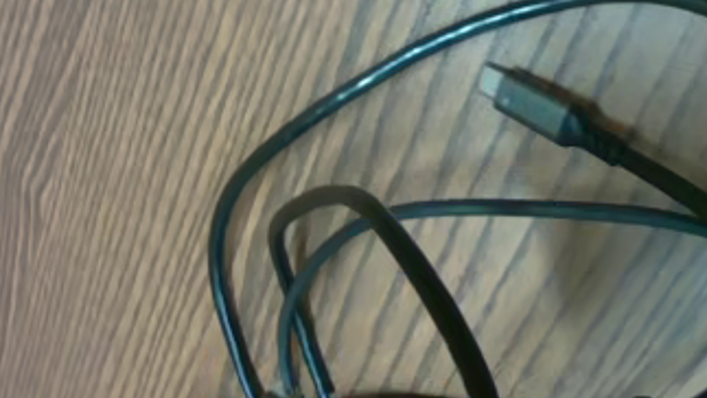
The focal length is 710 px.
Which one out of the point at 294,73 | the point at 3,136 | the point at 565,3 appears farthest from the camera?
the point at 3,136

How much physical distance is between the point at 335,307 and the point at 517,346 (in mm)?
59

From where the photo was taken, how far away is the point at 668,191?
16.0cm

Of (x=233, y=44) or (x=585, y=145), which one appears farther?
(x=233, y=44)

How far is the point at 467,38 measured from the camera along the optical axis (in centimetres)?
17.8

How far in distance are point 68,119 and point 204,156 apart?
0.184 feet

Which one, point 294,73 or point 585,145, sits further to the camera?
point 294,73

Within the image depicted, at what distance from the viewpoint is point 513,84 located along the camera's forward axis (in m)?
0.17

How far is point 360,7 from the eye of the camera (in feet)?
0.63

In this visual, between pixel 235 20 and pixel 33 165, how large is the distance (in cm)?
10.6

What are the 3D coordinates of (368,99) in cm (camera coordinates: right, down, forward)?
(0.5, -2.8, 19.9)

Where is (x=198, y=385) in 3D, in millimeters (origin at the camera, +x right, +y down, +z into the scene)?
(-53, 66, 267)

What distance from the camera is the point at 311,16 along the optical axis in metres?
0.20

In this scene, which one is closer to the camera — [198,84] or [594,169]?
[594,169]

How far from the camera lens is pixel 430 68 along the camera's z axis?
187mm

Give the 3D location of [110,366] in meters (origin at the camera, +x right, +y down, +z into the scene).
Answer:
(-0.089, 0.062, 0.287)

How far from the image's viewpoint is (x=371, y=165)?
0.20m

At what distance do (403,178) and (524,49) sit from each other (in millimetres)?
51

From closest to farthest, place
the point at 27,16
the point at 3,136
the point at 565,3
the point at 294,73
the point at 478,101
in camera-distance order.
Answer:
1. the point at 565,3
2. the point at 478,101
3. the point at 294,73
4. the point at 27,16
5. the point at 3,136

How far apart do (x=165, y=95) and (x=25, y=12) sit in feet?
0.20

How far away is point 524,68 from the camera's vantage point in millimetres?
174

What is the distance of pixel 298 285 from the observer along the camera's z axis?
8.94 inches

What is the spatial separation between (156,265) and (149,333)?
0.03 meters
